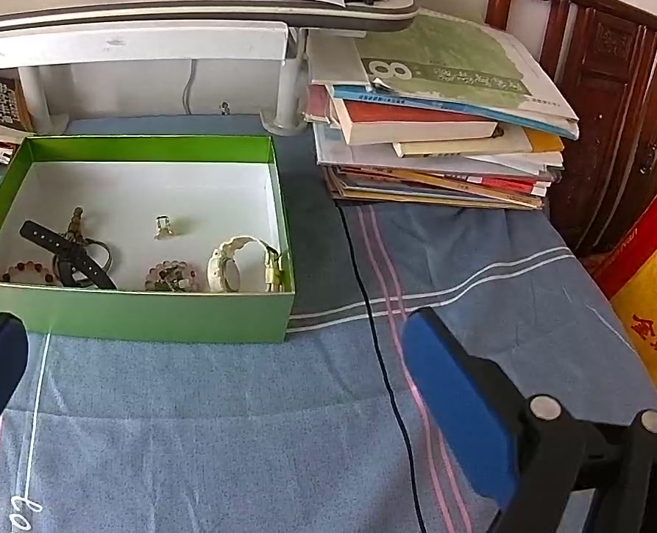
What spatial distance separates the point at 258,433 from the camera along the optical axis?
33.2 centimetres

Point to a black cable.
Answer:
(393, 405)

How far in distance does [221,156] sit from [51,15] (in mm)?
242

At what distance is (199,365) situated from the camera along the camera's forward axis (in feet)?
1.178

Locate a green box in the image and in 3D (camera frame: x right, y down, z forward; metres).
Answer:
(121,315), at (-0.157, 0.042, 0.325)

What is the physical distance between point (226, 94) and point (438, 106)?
34.8cm

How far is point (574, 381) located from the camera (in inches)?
15.91

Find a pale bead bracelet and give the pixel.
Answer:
(173, 276)

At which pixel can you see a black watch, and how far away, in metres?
(66,256), 0.311 metres

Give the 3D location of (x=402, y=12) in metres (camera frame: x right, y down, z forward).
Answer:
(0.069, -0.195, 0.318)

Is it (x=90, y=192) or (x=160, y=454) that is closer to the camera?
(x=160, y=454)

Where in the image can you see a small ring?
[163, 228]

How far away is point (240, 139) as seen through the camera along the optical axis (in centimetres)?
45.1

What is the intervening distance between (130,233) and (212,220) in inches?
3.46

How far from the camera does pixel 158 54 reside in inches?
10.87

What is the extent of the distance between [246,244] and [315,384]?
5.95 inches

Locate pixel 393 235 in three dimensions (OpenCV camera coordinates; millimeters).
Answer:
(71, -31, 484)

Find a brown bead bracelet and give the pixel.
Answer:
(26, 272)

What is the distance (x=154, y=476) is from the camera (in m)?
0.291

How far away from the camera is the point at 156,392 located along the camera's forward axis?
0.335 metres

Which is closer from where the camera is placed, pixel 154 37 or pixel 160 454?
pixel 154 37

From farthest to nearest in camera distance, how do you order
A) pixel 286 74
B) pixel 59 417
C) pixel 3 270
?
pixel 286 74 > pixel 3 270 > pixel 59 417

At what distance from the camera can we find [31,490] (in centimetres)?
25.3
